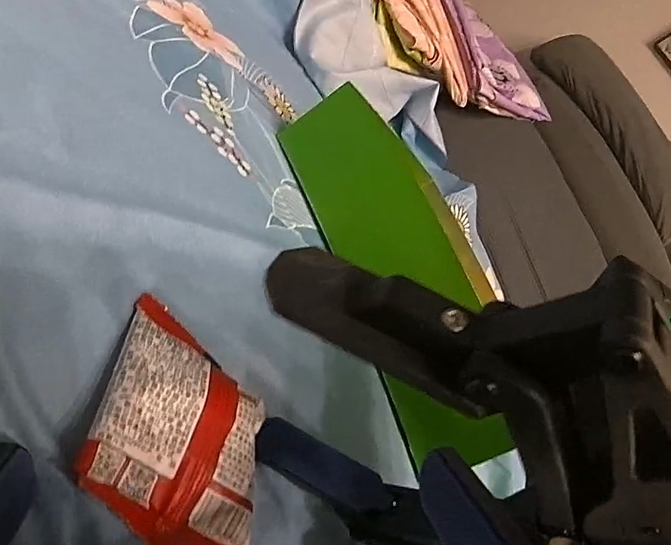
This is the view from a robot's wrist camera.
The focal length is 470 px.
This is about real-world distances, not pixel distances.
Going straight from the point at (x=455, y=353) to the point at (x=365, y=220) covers 21.6cm.
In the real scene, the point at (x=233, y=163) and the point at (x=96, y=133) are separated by 9.9cm, point to point.
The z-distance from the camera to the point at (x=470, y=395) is 8.5cm.
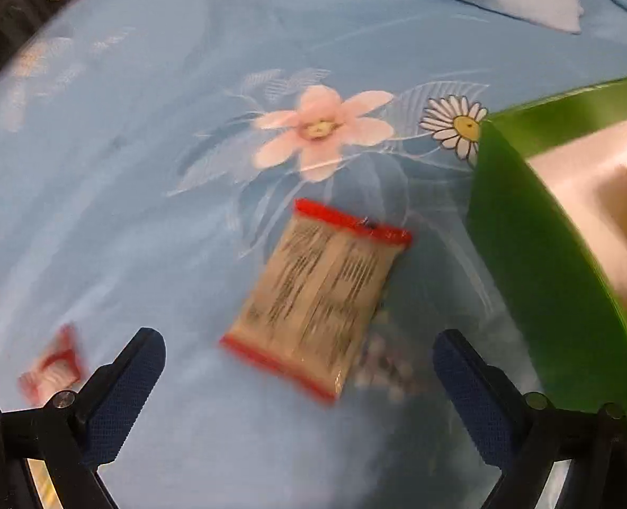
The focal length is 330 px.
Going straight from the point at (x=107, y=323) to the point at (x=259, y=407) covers 14.5cm.
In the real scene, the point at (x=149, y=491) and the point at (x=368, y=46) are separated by 39.8cm, point to point.
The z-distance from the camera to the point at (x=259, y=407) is 15.3cm.
